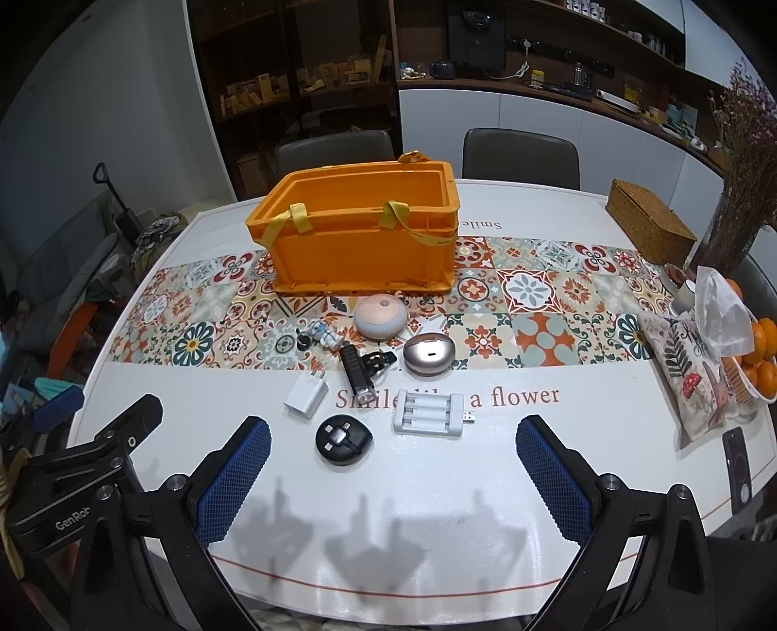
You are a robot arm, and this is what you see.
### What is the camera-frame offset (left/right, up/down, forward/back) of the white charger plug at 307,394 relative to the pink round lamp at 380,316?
left 84 mm, down 94 mm and back 53 mm

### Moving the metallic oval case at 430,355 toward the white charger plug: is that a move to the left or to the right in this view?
left

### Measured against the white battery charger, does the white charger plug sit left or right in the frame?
left

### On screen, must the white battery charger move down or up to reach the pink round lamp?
up

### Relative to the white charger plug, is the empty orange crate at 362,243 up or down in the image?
up

